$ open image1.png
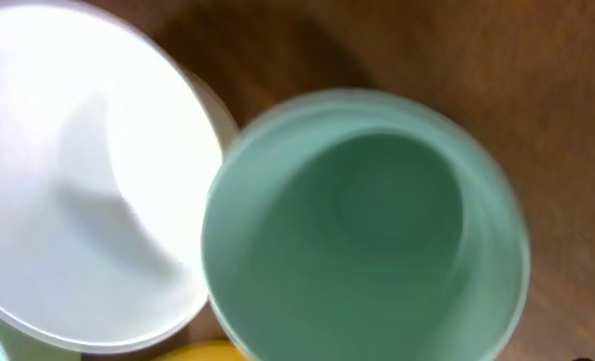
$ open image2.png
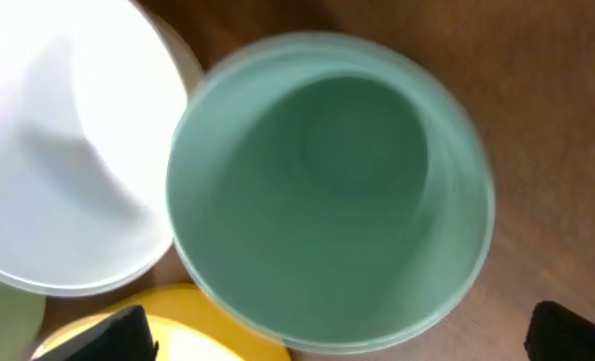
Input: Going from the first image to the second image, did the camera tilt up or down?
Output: Down
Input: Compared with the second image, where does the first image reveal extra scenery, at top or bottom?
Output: Top
